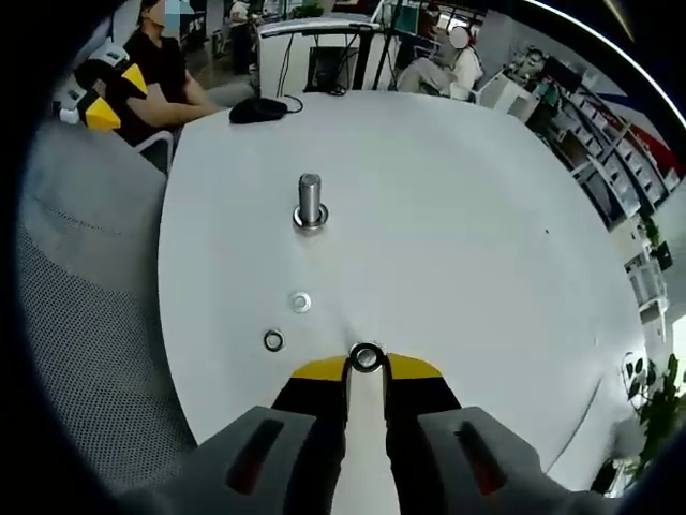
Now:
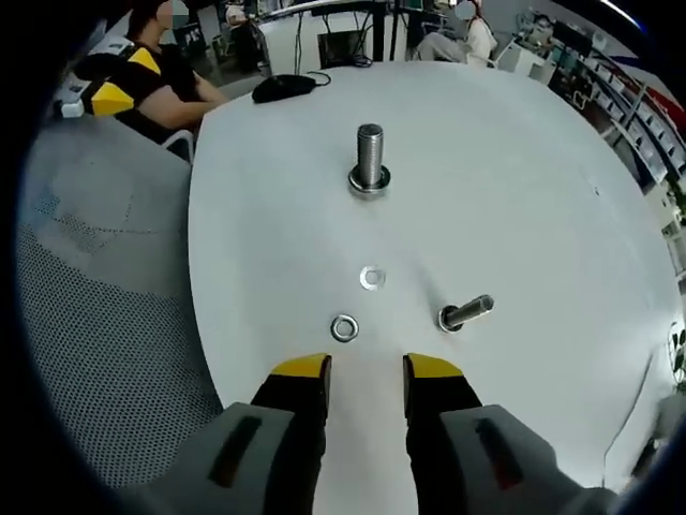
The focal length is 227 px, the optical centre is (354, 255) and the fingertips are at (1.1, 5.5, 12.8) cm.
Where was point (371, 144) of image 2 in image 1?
[309, 191]
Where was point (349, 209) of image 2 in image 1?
[290, 242]
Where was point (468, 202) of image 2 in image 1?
[399, 242]
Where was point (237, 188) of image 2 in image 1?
[203, 209]
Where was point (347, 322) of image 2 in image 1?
[277, 335]
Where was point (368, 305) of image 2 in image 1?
[294, 323]
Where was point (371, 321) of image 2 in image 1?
[296, 336]
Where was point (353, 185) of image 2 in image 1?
[295, 220]
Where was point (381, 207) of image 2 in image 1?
[318, 243]
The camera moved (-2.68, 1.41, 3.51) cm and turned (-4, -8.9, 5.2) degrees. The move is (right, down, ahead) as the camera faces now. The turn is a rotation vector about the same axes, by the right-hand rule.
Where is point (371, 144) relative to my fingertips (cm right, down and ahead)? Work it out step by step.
In image 1: (309, 191)
Lens distortion: too large to triangulate
Depth: about 14.7 cm
Right of the camera: about 1.2 cm
Down from the camera: about -7.9 cm
From the fingertips = (right, down, depth) - fingertips = (1.2, -7.9, 14.7) - (1.1, 5.5, 12.8) = (0.1, -13.4, 1.9) cm
Between the fingers? no
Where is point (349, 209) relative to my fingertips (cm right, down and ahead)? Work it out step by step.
In image 1: (290, 242)
Lens distortion: too large to triangulate
Depth: about 19.5 cm
Right of the camera = (x - centre x) * depth / focal length = (349 - 354) * 19.5 / 227 = -0.4 cm
Down from the camera = (y - centre y) * depth / focal length = (209 - 255) * 19.5 / 227 = -4.0 cm
From the fingertips = (right, down, depth) - fingertips = (-0.4, -4.0, 19.5) - (1.1, 5.5, 12.8) = (-1.5, -9.5, 6.7) cm
Between the fingers? no
